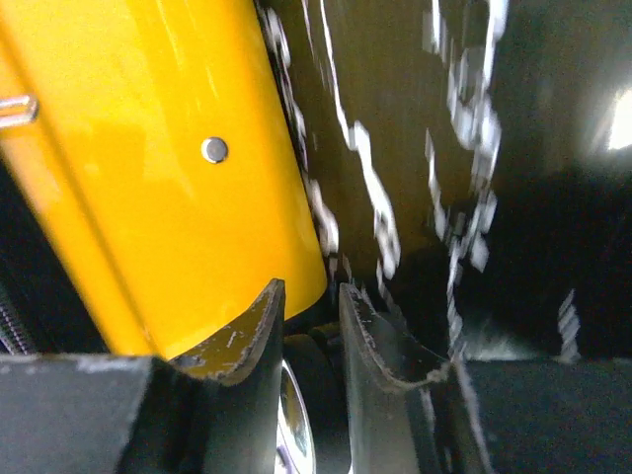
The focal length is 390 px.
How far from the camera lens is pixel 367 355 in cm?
7.9

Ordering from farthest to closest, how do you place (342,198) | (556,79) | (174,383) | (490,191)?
(342,198)
(490,191)
(556,79)
(174,383)

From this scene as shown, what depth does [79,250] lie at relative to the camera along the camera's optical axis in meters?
0.159

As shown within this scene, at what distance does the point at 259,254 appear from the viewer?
18.0 centimetres

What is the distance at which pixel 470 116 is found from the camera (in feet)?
0.269

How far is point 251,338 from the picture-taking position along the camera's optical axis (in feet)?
0.295

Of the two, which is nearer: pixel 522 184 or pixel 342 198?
pixel 522 184

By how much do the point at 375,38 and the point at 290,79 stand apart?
6.2cm

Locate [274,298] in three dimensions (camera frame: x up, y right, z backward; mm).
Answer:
(-18, -14, -121)

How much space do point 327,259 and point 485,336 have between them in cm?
9.7

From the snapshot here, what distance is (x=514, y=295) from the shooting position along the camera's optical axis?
0.090 meters

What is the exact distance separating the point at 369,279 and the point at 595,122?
105mm

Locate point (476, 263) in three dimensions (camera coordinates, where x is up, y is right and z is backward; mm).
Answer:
(-6, 40, -98)

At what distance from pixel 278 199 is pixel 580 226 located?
0.125 m

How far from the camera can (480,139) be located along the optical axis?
82 millimetres

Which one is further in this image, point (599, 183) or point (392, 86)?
point (392, 86)

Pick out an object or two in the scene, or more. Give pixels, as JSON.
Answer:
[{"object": "black wheel", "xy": [317, 384]}, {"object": "yellow shell", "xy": [148, 148]}]

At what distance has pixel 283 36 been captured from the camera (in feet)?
0.476
